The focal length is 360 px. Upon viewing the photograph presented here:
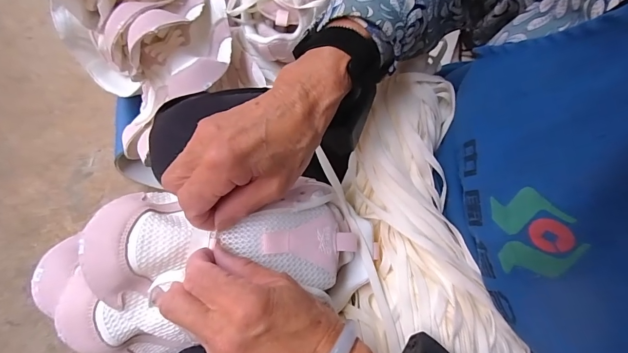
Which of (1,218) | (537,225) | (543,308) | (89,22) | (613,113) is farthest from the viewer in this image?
(1,218)

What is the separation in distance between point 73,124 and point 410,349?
35.58 inches

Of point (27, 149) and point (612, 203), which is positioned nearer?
point (612, 203)

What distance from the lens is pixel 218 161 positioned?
214 millimetres

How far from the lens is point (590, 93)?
0.662 ft

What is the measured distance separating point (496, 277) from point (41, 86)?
1042 millimetres

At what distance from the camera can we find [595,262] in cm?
21.5

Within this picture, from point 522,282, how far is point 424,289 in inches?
2.94

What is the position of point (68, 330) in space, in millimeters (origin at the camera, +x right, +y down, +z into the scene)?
(-178, 112, 261)

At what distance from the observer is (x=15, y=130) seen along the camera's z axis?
0.824 meters

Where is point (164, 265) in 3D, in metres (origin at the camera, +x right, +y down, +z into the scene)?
(-0.108, 0.065, 0.261)

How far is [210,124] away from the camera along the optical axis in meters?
0.231

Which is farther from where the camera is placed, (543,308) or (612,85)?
(543,308)

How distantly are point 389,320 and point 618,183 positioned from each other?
186 millimetres

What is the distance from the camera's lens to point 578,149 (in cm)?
20.7

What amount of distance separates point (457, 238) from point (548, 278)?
8.4 centimetres

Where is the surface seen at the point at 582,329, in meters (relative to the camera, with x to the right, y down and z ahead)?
(0.177, 0.100, 0.236)

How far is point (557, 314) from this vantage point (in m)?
0.249

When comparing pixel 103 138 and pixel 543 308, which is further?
pixel 103 138

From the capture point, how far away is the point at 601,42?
199 millimetres

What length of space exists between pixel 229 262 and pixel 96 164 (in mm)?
714

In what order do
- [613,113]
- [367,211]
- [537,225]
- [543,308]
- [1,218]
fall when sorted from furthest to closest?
1. [1,218]
2. [367,211]
3. [543,308]
4. [537,225]
5. [613,113]

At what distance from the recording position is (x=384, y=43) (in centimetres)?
27.3
